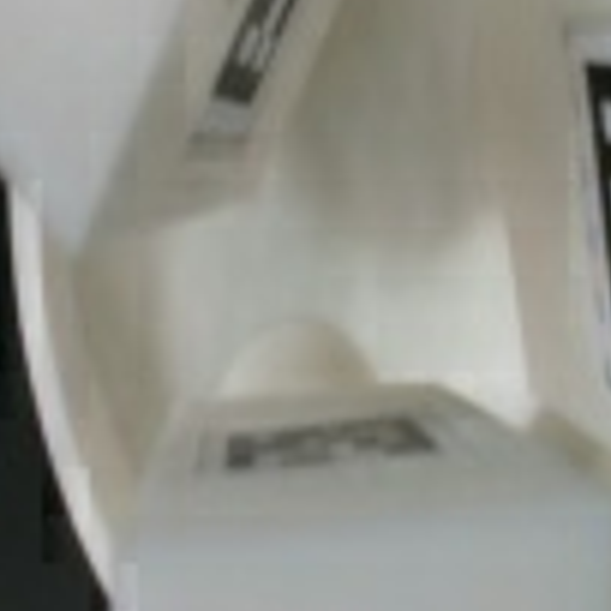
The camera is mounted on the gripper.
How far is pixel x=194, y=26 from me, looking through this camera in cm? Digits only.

7.2

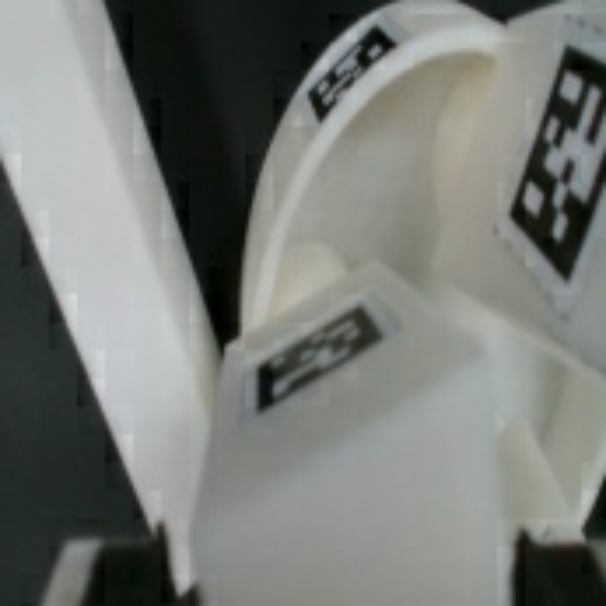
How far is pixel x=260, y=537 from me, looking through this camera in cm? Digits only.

6.5

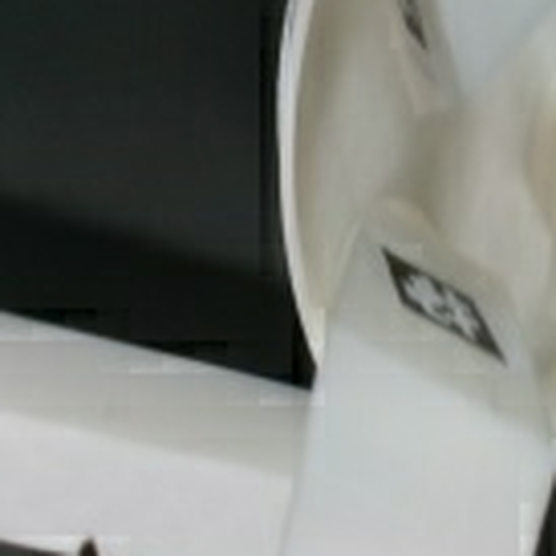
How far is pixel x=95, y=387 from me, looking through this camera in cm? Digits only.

16.8

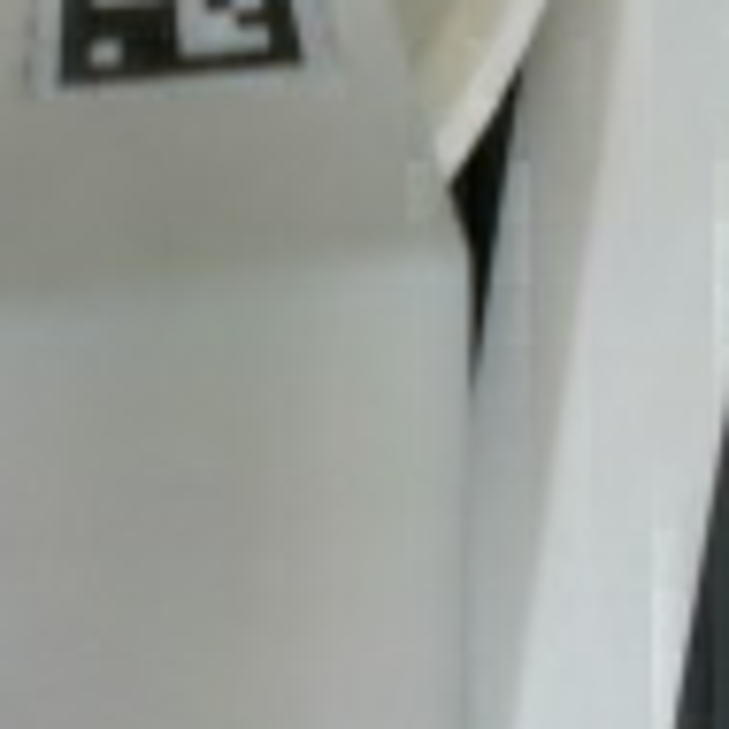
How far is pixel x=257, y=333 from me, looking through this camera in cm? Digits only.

7.5

